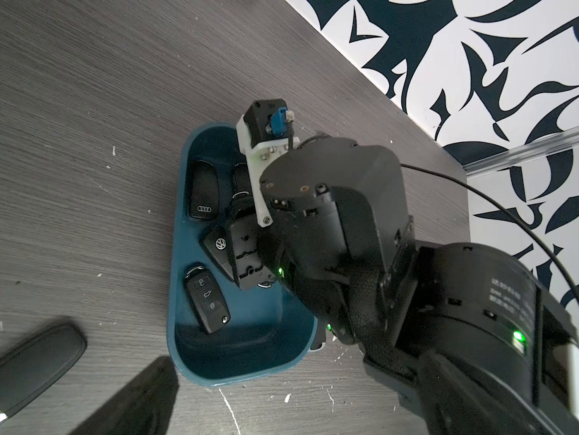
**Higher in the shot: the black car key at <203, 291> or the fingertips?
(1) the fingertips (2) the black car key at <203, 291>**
2

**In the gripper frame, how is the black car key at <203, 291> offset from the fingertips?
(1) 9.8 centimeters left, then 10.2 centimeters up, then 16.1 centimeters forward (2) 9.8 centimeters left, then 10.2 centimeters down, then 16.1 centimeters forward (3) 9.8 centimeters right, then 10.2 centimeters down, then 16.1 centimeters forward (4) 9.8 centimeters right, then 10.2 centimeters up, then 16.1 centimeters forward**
2

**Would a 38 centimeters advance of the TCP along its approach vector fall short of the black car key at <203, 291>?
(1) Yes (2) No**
2

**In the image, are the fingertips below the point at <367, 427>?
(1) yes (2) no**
2

